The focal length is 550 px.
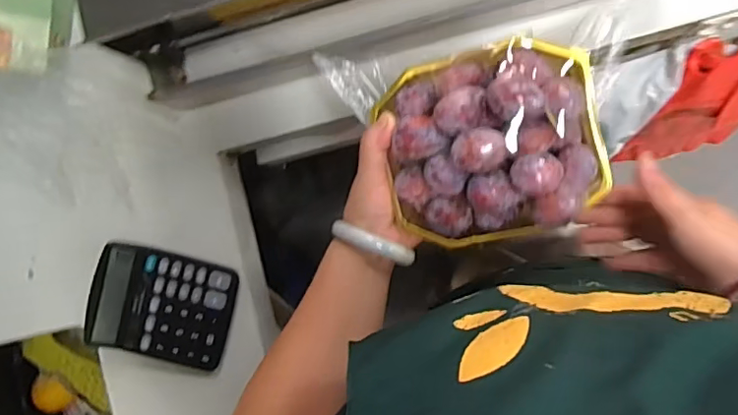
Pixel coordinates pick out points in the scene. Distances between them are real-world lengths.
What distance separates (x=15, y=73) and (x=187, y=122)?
19.7 cm

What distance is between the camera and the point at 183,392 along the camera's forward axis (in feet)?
2.051

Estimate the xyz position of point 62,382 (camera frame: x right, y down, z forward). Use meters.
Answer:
(-0.555, 0.316, 0.996)

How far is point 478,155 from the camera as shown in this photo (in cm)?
36.9

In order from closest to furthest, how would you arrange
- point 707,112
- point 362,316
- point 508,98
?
point 508,98 → point 362,316 → point 707,112

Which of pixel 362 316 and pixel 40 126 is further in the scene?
pixel 40 126

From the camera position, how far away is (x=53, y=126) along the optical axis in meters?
0.625

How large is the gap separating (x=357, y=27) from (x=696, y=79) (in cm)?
38.9

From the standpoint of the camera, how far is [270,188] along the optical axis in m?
1.473

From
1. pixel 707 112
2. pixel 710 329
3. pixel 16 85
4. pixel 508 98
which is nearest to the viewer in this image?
pixel 710 329

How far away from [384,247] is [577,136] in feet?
0.551

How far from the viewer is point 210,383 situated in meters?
0.620

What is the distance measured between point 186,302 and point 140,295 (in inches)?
2.07

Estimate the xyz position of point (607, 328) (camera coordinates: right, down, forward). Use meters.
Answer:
(0.114, 0.058, 0.264)

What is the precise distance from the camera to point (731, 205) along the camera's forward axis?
128.9 cm

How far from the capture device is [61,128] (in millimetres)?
630

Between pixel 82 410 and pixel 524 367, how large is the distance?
40.10 inches

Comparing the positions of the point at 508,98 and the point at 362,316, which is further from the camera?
the point at 362,316

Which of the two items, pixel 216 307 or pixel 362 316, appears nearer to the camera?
pixel 362 316

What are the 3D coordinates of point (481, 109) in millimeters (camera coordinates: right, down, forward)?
(79, -68, 383)

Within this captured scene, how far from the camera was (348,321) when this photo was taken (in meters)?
0.435

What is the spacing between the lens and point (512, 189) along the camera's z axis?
0.379m

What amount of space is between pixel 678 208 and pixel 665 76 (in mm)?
290
